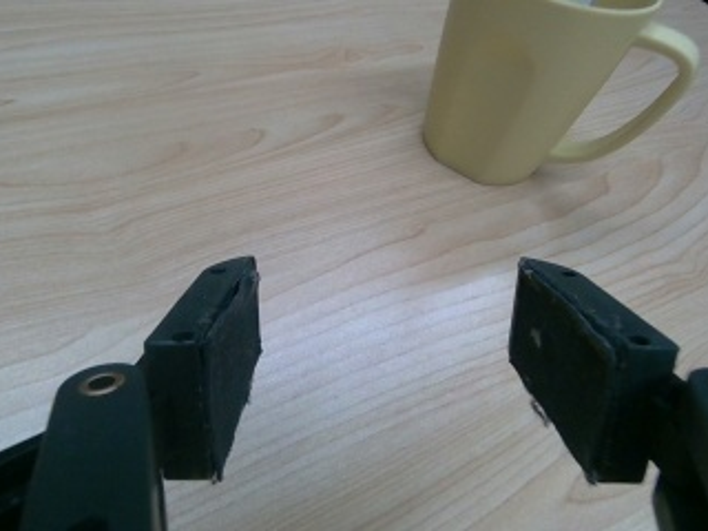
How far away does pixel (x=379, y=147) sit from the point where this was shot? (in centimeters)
Approximately 27.4 cm.

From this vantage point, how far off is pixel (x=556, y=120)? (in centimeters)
Around 23.4 cm.

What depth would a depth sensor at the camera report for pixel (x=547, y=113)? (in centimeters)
22.9 cm from the camera.

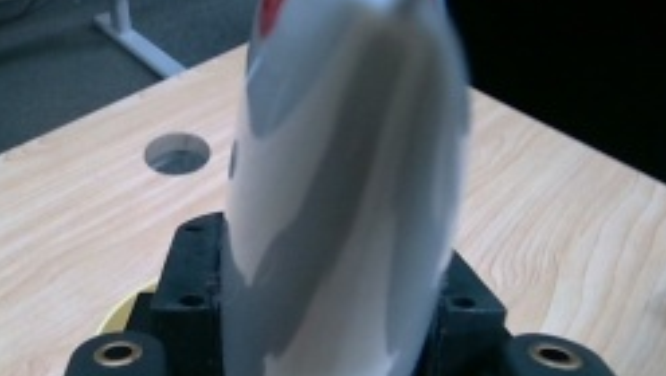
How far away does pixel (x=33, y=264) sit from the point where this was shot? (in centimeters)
Approximately 33.5 cm.

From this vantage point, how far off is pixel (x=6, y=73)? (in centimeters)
Around 156.3 cm.

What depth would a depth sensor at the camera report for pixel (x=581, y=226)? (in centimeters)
42.7 cm from the camera.

